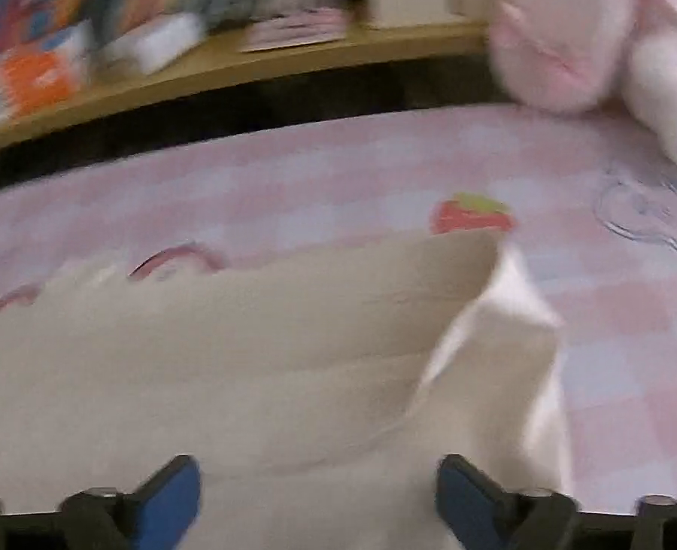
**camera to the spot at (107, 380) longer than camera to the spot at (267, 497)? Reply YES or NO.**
YES

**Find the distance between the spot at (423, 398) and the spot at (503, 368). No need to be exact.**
About 3 cm

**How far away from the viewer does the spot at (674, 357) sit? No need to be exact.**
About 19 cm

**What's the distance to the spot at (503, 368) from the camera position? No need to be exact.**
About 18 cm

